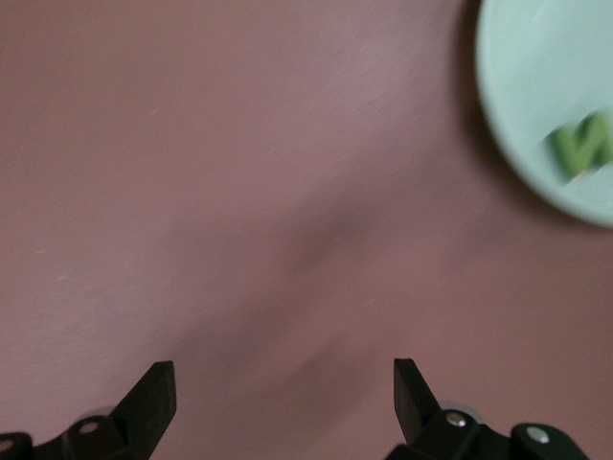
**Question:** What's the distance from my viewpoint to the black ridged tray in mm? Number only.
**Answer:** can't see any black ridged tray

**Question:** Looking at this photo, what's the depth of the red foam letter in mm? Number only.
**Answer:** red foam letter not visible

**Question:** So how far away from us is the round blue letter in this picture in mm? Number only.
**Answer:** no round blue letter in this image

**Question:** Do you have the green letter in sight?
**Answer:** yes

